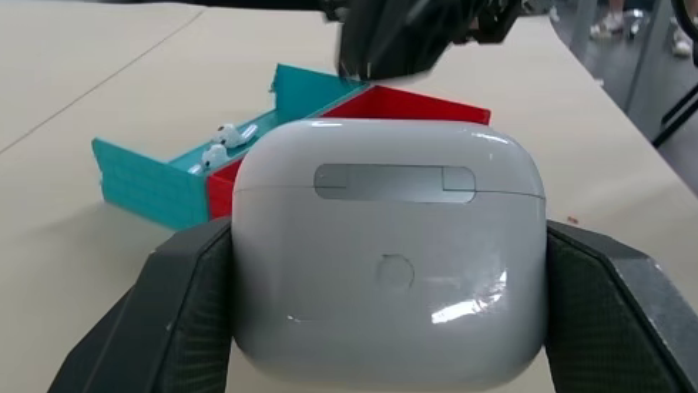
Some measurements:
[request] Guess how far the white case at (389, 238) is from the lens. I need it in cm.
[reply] It's roughly 8.6 cm from the lens.
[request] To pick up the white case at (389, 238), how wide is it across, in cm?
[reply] It measures about 5.0 cm.
